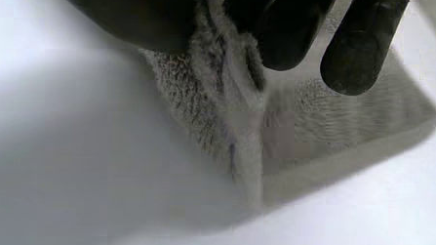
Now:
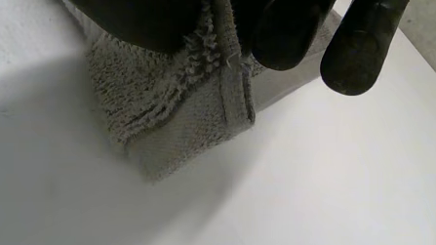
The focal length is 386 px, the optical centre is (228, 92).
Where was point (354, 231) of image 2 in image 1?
out of view
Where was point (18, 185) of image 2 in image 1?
out of view
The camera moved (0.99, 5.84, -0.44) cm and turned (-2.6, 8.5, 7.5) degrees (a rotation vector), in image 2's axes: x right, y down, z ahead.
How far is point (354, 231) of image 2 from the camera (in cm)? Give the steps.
Match in image 1: out of view, so can't triangulate
Estimated depth ≈ 24.1 cm
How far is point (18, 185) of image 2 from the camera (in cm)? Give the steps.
Match in image 1: out of view, so can't triangulate
Estimated depth ≈ 13.2 cm
